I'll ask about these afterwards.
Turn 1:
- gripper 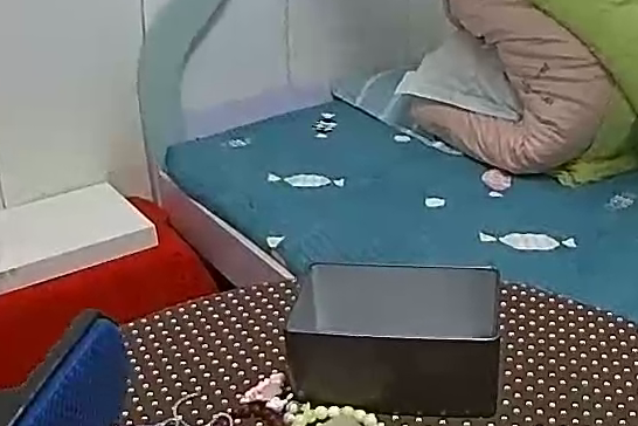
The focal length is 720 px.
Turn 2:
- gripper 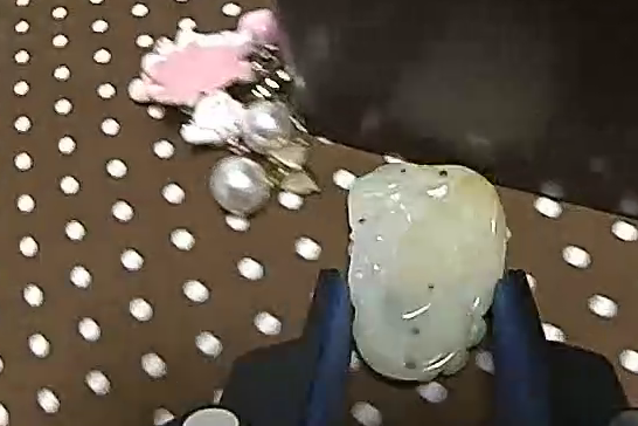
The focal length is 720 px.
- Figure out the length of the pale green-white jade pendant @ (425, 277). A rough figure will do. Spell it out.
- Four centimetres.
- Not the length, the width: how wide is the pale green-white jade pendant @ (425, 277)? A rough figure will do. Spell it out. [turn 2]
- Three centimetres.
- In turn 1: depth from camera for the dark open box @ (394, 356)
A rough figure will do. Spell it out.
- Forty-five centimetres.
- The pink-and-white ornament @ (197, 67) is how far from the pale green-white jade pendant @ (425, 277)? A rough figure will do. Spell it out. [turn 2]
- Seven centimetres.
